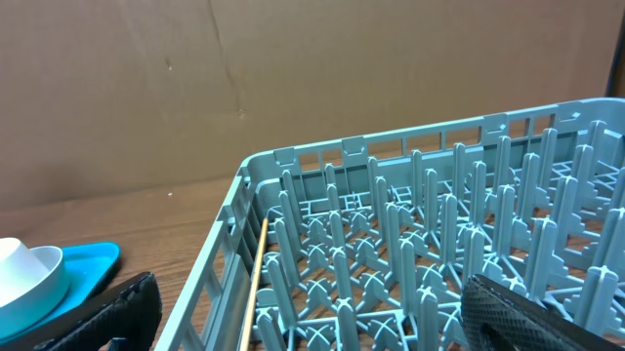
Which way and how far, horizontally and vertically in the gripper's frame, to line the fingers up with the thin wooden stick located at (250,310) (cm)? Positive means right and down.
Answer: -6, 17
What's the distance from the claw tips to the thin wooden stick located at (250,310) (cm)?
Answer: 23
